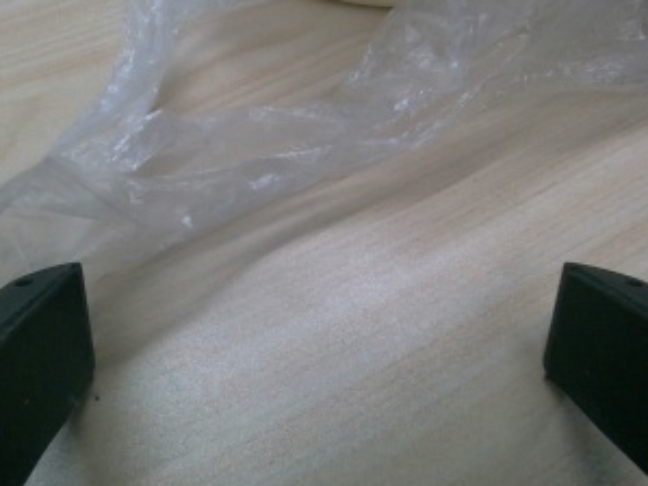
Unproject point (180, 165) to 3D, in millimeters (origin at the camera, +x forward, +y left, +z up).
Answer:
(119, 37, 20)

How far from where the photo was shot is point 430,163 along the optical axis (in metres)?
0.13

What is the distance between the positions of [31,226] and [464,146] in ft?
0.36

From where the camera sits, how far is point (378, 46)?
141 millimetres

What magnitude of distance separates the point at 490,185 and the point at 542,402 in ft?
0.18

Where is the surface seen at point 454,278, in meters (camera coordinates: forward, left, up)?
(0.114, -0.030, -0.008)

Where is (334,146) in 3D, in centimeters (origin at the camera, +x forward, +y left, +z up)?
(12.6, -0.2, 2.5)

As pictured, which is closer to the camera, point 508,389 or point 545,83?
point 508,389

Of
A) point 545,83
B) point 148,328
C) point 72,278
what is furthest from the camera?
point 545,83

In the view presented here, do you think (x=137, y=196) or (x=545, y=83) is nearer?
(x=137, y=196)

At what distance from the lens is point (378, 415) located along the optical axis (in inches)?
3.86

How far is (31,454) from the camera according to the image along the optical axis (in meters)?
0.07

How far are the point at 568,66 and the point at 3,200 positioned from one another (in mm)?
157

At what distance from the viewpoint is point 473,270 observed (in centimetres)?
11.6

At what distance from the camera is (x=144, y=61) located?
133mm

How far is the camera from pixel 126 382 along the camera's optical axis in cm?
9.5

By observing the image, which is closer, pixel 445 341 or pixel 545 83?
pixel 445 341

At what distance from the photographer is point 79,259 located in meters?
0.10

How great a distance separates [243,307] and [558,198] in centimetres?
8.5

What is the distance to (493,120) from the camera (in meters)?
0.14

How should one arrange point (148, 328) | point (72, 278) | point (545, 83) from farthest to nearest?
point (545, 83)
point (148, 328)
point (72, 278)

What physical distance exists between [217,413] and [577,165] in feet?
0.37
